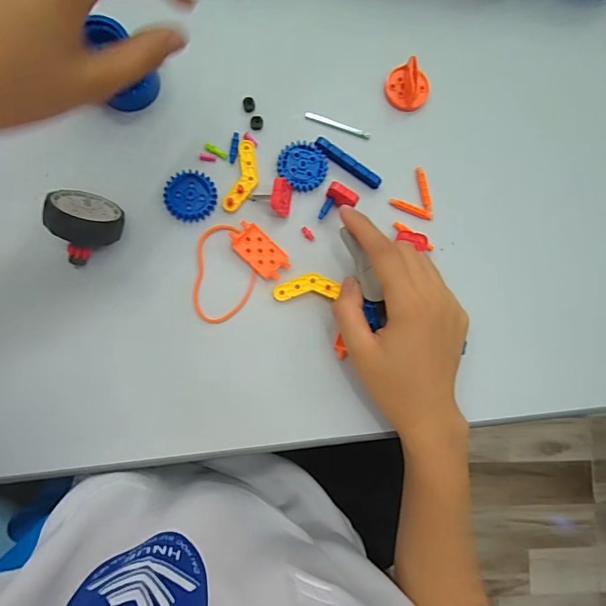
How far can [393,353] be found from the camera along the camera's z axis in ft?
0.891

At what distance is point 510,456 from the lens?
39.43 inches

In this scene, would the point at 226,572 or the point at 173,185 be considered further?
the point at 173,185

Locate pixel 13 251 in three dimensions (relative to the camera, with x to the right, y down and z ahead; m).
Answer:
(-0.212, -0.037, 0.302)

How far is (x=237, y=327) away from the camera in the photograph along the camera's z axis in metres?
0.316

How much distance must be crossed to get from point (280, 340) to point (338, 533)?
0.735 feet

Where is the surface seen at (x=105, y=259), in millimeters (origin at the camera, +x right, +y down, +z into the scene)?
(-148, -32, 310)

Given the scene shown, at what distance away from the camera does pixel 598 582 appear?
0.985 m

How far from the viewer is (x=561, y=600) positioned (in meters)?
0.971

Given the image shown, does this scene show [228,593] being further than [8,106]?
Yes

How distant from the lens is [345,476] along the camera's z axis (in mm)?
722

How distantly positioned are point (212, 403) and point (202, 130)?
214 millimetres

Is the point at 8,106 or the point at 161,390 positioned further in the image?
the point at 161,390

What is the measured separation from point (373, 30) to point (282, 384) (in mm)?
314

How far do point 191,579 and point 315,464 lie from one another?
56.3cm

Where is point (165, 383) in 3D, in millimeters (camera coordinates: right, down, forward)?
(-105, 62, 316)

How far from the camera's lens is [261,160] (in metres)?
0.328

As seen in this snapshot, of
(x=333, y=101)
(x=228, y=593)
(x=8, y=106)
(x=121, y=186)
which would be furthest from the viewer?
(x=333, y=101)

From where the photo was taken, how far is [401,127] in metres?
0.344

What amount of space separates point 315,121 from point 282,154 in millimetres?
46

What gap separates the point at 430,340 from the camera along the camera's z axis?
269mm

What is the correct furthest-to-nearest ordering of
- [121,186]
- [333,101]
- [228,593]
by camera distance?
[333,101], [121,186], [228,593]
